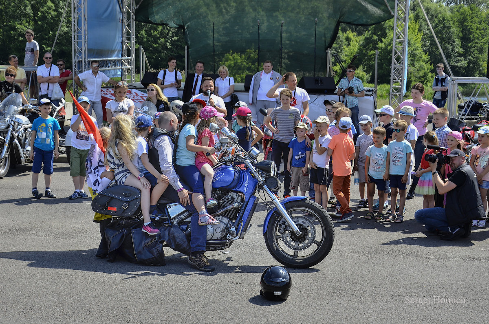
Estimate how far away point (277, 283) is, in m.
4.63
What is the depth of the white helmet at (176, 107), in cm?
912.9
